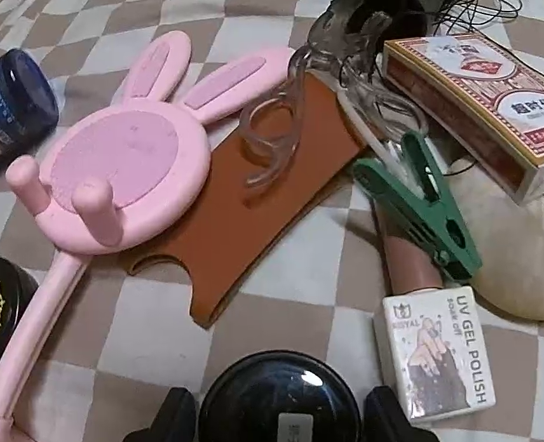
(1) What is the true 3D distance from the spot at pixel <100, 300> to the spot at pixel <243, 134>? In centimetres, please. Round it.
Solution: 8 cm
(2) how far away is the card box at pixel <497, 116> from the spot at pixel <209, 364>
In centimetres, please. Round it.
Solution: 13 cm
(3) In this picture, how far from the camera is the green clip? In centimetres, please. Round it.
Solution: 11 cm
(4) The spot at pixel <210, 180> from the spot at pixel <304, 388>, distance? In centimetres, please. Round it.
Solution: 8 cm
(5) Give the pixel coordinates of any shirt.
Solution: not in frame
